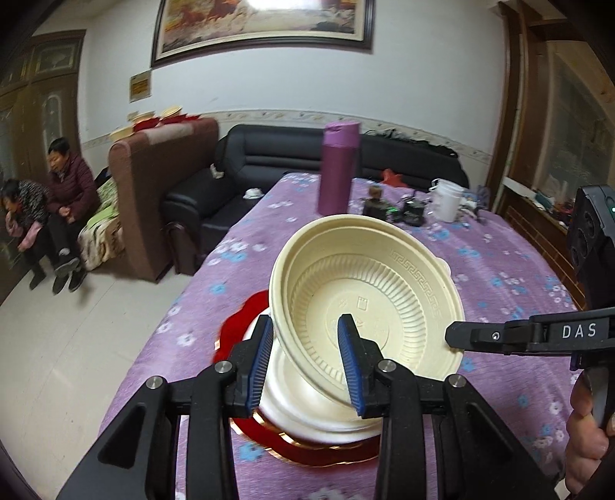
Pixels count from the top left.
Operator: Is it more than 28 in from the camera to the spot at [413, 149]?
Robot: yes
Operator: From where this photo was taken, how far away is the spot at [496, 302]?
Robot: roughly 13.2 in
Operator: Work out which of the spot at [258, 268] and the spot at [190, 147] is closer to the camera.
Robot: the spot at [258, 268]
Operator: Measure the straight-line distance from the spot at [403, 177] to the spot at [258, 268].
Robot: roughly 56.3 in
Operator: depth of the spot at [343, 398]
Robot: roughly 4.0 in
Operator: Report the depth difference of the spot at [403, 177] with respect to the spot at [281, 197].
Robot: roughly 33.4 in
Operator: How far is the spot at [281, 197] from the spot at [190, 147]?
Robot: roughly 45.8 in
